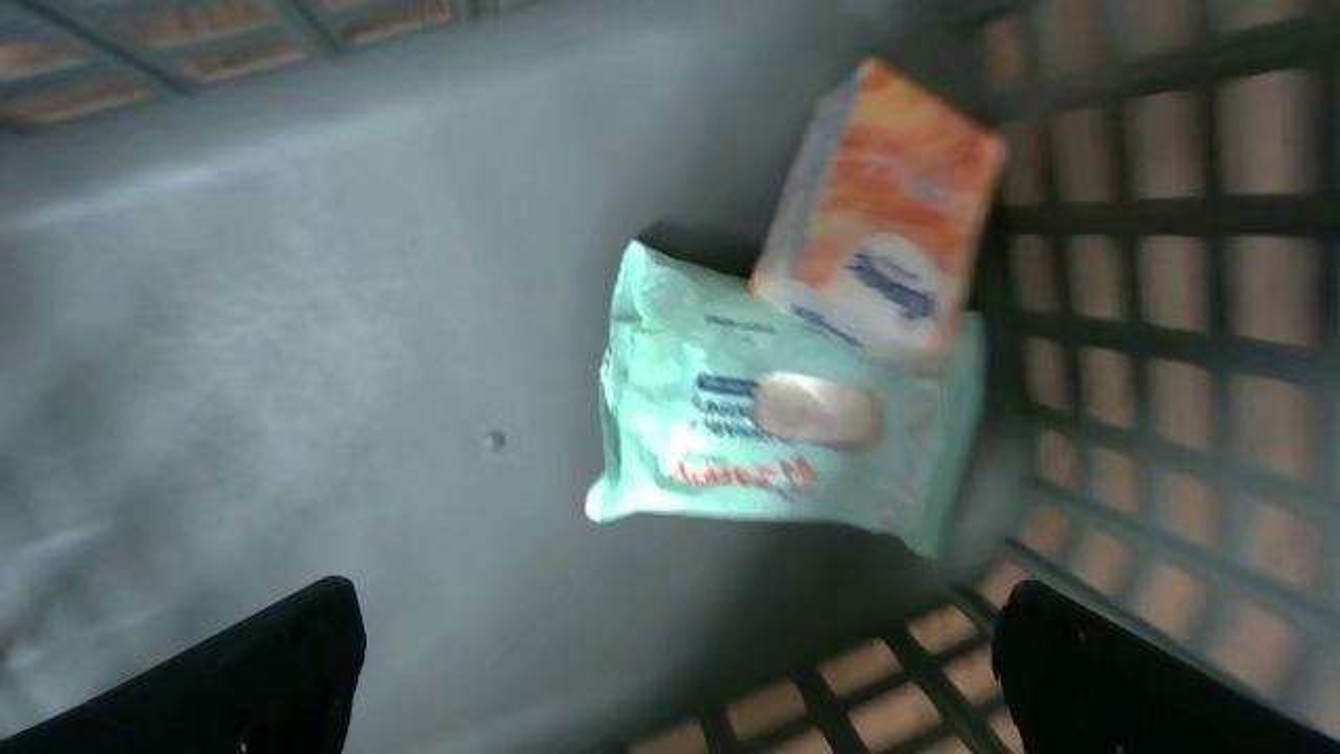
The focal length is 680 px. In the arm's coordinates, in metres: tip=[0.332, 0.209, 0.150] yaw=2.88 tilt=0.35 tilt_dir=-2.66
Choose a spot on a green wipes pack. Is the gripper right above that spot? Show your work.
Green wipes pack: at (769, 428)
Where the gripper would land: (567, 399)
Error right in the image ≈ 0.057 m
Error up in the image ≈ -0.005 m
Image right, in the arm's axes = (cos(yaw), sin(yaw)) = (cos(2.88), sin(2.88)) = (-0.966, 0.259)
Image up, in the arm's axes = (-sin(yaw), cos(yaw)) = (-0.259, -0.966)
Move = error right · image right + error up · image up = 0.057 · (-0.966, 0.259) + (-0.005) · (-0.259, -0.966) = (-0.054, 0.020) m
New position = tip + move = (0.332, 0.209) + (-0.054, 0.020) = (0.278, 0.229) m
Distance to move = √((-0.054)² + 0.020²) = 0.058 m
Lined up (within 0.02 m)? 0.058 ≥ 0.02, so no
